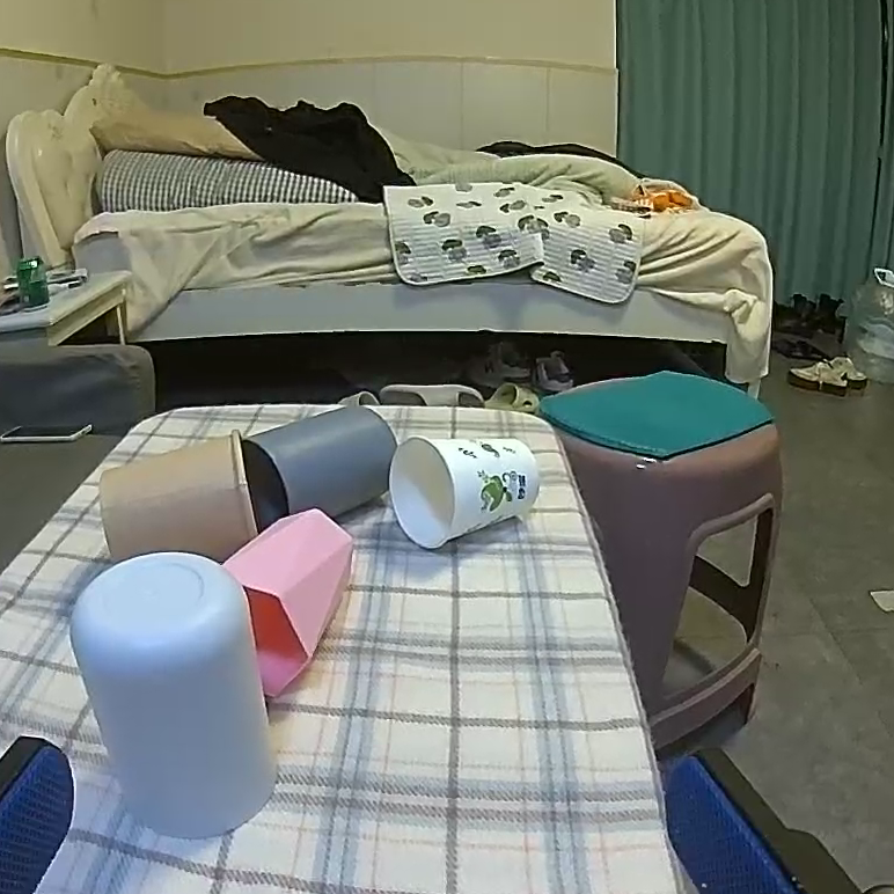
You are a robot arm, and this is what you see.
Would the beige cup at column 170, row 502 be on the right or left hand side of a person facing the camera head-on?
right
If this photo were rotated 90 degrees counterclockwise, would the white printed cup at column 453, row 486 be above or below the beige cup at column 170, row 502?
above
